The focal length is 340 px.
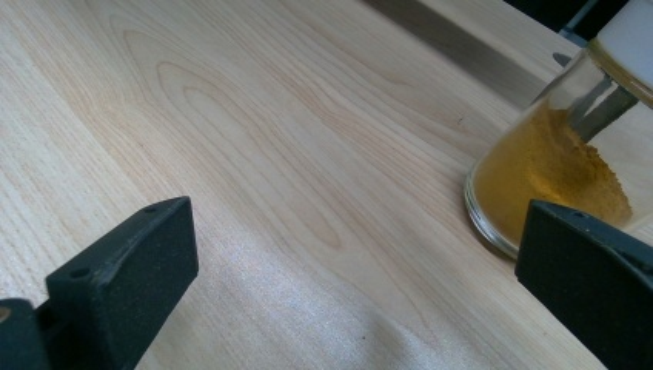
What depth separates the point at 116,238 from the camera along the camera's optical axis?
0.068 meters

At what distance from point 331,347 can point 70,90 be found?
18.5 centimetres

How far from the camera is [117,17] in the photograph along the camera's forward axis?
0.752ft

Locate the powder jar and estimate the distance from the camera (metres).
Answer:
(555, 168), 0.151 metres

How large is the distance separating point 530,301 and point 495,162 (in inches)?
3.09

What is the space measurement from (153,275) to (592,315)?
0.096m

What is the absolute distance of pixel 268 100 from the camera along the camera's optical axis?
222 millimetres

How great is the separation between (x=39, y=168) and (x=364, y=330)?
15.7 cm

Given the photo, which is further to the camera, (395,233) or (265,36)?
(265,36)

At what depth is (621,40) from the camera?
0.127 m

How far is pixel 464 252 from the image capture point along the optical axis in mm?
190

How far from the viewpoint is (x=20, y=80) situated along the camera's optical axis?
17.0 centimetres

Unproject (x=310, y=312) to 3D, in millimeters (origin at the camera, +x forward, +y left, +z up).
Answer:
(141, 7, -54)

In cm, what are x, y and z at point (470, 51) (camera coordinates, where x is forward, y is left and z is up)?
(38.1, -16.5, 15.2)

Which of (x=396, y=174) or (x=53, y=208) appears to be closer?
(x=53, y=208)

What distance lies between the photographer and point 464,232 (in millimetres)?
200

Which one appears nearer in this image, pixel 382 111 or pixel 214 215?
pixel 214 215

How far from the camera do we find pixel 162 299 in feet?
0.249
